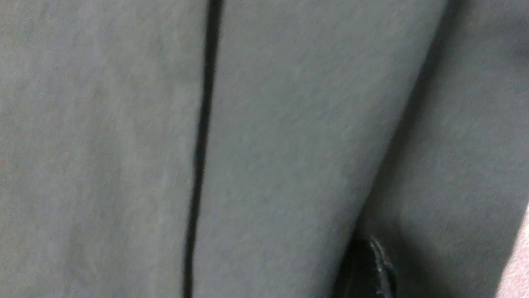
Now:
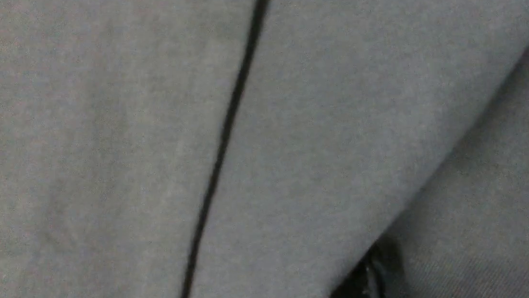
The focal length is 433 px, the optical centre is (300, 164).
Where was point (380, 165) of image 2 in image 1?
[320, 168]
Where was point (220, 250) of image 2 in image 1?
[208, 259]
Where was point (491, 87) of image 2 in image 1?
[403, 87]
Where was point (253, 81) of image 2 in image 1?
[212, 117]
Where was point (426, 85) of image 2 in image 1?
[344, 96]
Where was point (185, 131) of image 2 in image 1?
[168, 166]
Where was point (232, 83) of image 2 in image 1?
[196, 121]
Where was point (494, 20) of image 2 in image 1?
[390, 32]
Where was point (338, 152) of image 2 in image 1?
[286, 163]
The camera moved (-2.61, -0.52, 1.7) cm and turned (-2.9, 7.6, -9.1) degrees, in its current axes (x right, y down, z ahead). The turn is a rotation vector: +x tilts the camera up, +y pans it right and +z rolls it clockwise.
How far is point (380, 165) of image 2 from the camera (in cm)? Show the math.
Match in image 1: (320, 168)
Lens distortion: small
Without the rotation = (320, 168) rotated by (2.9, -7.6, 9.1) degrees = (264, 145)
Shift in x = 264 - 380 = -116 px
Pixels from centre = 264 - 300 = -36 px
Depth = (focal length * move right - pixels from centre * move ahead) / shift = (433 * (-2.61) - (-36) * 1.7) / (-116) = (-1130.13 - (-61.2)) / (-116) = -1068.93 / (-116) = 9.2 cm
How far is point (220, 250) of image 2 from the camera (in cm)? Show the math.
Match in image 1: (208, 259)
Lens distortion: small
Without the rotation = (208, 259) rotated by (2.9, -7.6, 9.1) degrees = (134, 219)
Shift in x = 134 - 220 = -86 px
Pixels from centre = 134 - 300 = -166 px
Depth = (focal length * move right - pixels from centre * move ahead) / shift = (433 * (-2.61) - (-166) * 1.7) / (-86) = (-1130.13 - (-282.2)) / (-86) = -847.93 / (-86) = 9.9 cm
